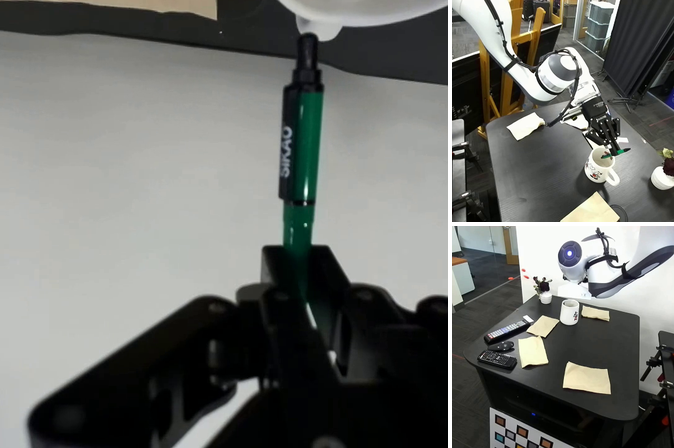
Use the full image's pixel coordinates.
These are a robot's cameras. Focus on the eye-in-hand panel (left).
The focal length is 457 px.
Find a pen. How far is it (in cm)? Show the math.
Location: (301, 146)
Edges: (279, 166), (317, 169)
Apparent size = √((317 - 279)² + (169 - 166)²) = 38 px
Real size ≈ 1.2 cm
Depth = focal length × real size / apparent size = 457 × 1.2 / 38 = 14.4 cm
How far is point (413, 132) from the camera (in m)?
0.518
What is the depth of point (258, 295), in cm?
13.3
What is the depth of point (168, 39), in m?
0.378
